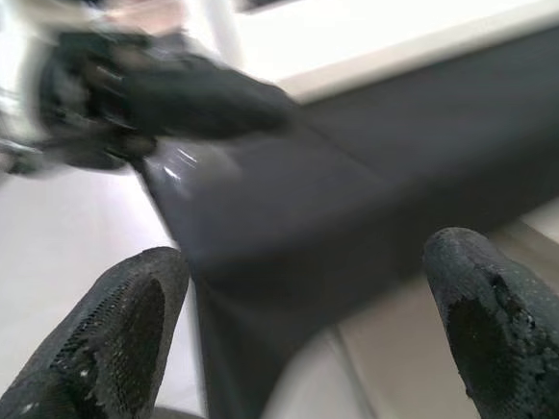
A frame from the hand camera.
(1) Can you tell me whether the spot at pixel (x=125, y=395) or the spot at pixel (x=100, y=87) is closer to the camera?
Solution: spot at pixel (x=125, y=395)
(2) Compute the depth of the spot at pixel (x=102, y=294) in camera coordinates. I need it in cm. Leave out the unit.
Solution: 7
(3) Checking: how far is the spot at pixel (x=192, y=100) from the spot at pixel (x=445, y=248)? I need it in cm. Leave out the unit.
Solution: 11
